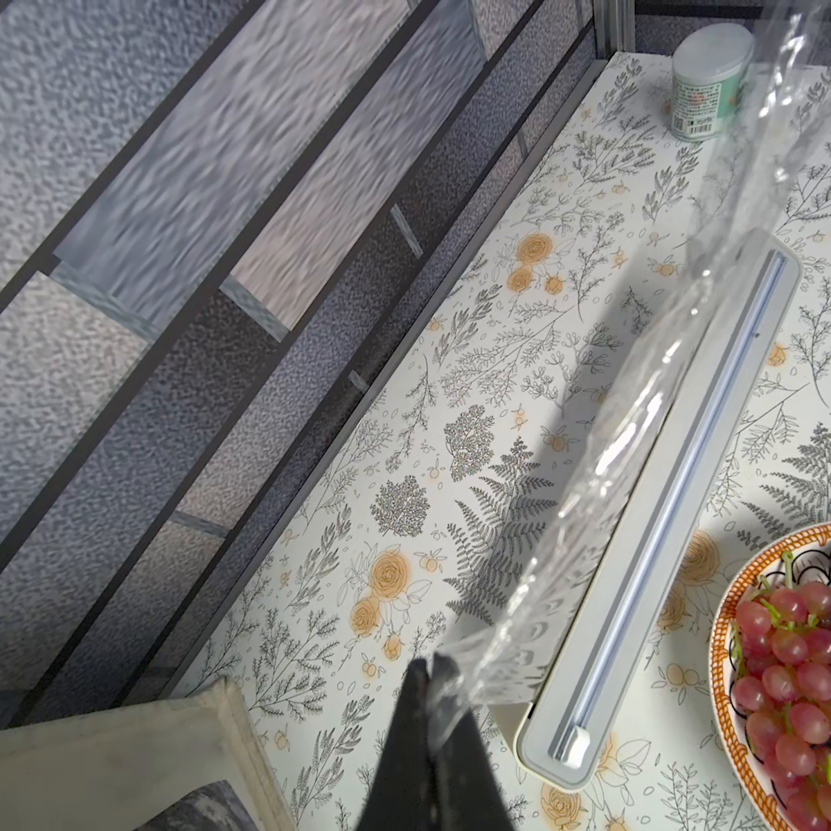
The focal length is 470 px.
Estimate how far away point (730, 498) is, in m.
0.359
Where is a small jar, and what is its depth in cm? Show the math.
Pixel: (711, 59)
Endpoints: (672, 71), (738, 89)
Span in pixels = √((738 − 672)² + (89 − 71)²) = 68 px
Real span ≈ 6.3 cm
Depth = focal length × real span / span in pixels = 470 × 6.3 / 68 = 43.5 cm
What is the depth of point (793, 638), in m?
0.277
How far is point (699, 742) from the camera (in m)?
0.310
